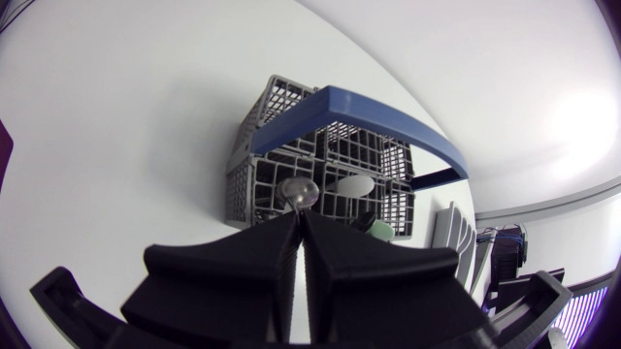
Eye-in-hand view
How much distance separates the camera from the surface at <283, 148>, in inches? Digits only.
7.3

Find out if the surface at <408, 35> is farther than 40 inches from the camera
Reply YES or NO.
NO

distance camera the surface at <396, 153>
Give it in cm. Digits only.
26.7

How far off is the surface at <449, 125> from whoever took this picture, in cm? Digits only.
65.1

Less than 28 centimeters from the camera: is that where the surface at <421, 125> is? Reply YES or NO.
YES

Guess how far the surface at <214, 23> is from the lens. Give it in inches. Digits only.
12.3

